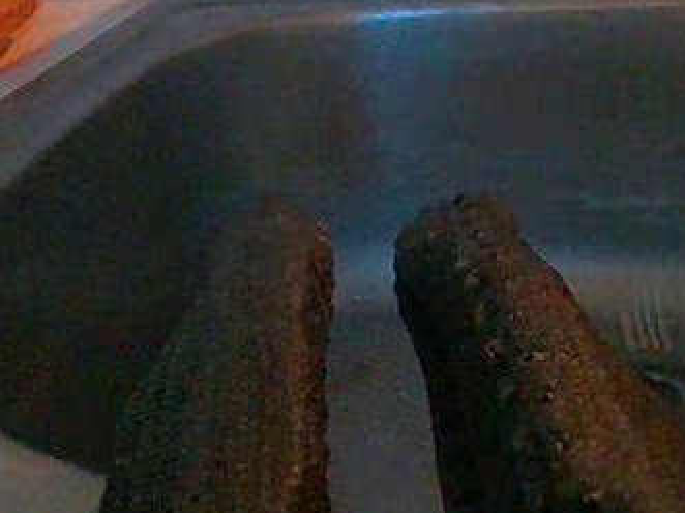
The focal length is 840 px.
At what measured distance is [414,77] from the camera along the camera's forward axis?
17.77 inches

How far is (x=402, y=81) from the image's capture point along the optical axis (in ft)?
1.484

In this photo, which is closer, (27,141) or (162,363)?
(162,363)

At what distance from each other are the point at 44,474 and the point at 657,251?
1.342 feet

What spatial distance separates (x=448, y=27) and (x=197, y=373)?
401 millimetres

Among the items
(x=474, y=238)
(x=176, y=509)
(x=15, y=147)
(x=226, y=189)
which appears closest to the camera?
(x=176, y=509)

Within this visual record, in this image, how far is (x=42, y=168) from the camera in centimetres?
29.2

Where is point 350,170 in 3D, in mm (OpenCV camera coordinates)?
(4, -50, 469)

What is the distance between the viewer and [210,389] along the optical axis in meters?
0.067

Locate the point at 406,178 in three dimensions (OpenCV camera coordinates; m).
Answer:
(0.036, -0.046, 0.475)

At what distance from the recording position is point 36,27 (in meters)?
0.442

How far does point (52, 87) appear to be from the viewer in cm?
34.8

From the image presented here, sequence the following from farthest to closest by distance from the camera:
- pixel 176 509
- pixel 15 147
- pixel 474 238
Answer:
pixel 15 147 → pixel 474 238 → pixel 176 509

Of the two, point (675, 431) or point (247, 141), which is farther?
point (247, 141)

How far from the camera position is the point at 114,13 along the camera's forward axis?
0.465 metres

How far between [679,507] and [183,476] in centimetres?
3.6

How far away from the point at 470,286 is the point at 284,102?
37.4 centimetres

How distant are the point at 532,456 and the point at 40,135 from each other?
10.84 inches

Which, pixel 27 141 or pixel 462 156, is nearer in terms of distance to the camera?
pixel 27 141

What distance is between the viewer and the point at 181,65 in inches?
15.84

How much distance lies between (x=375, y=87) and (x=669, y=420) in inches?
15.74

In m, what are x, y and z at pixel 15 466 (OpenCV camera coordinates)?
(-0.057, 0.036, 0.146)

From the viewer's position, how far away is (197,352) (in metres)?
0.071
